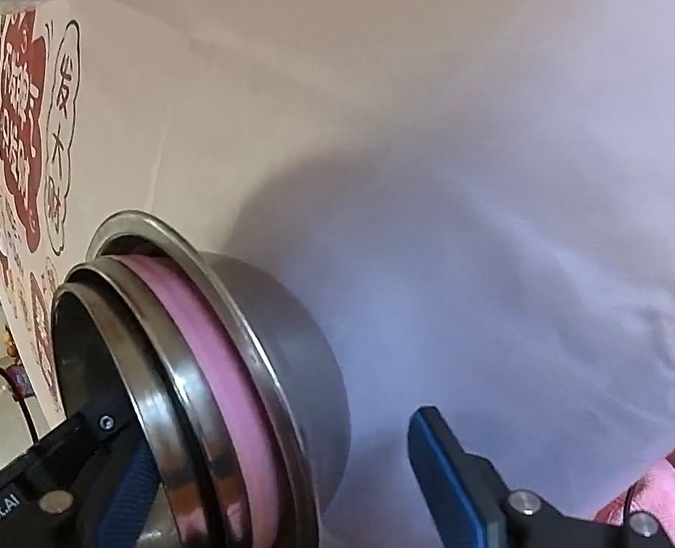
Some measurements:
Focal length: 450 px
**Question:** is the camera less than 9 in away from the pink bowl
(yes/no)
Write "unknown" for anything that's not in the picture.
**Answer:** Yes

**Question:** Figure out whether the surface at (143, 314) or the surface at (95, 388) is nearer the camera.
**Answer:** The surface at (143, 314)

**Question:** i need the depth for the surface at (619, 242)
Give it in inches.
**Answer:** About 3.1 in

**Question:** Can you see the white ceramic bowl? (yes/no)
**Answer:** No

